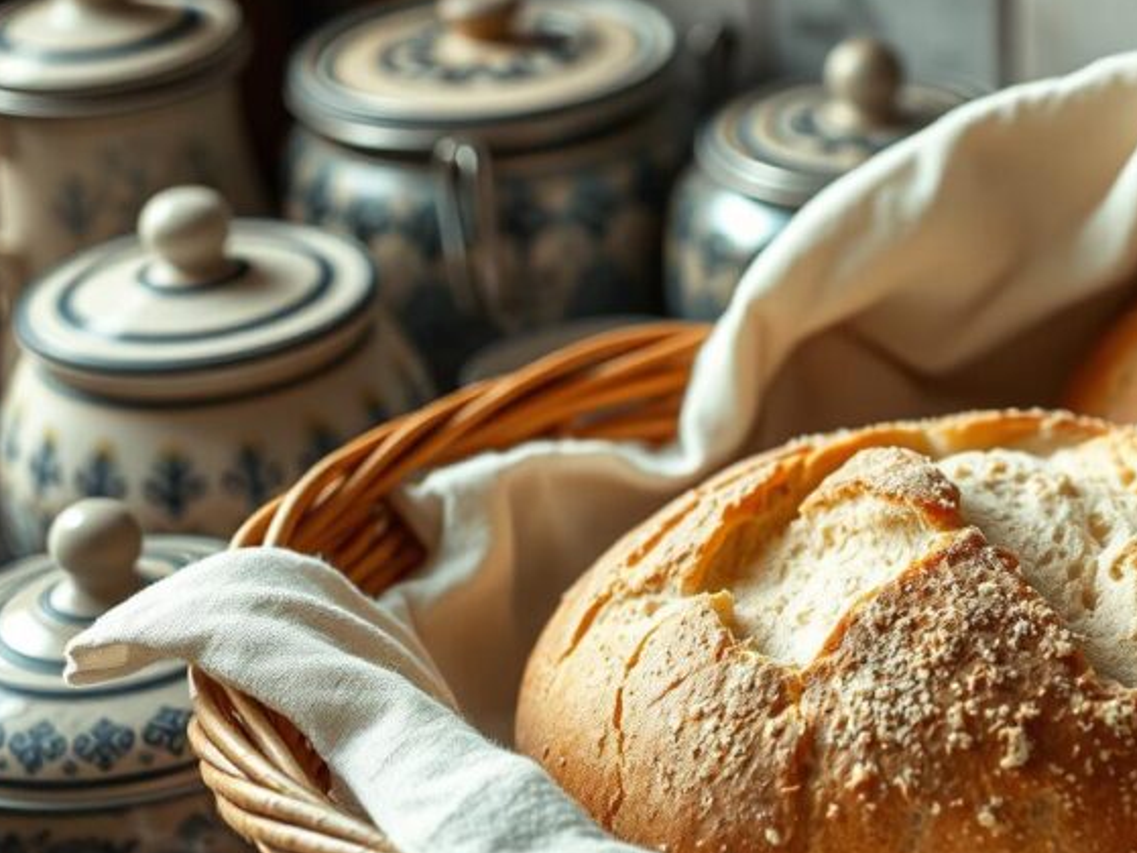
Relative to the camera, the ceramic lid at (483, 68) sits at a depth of 1.22 m.
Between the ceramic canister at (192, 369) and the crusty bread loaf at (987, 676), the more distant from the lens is the ceramic canister.
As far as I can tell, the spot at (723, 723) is 0.83 m from the camera.
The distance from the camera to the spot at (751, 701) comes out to 0.83 m.
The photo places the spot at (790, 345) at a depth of 1.01 m.
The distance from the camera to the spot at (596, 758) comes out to 0.85 m.
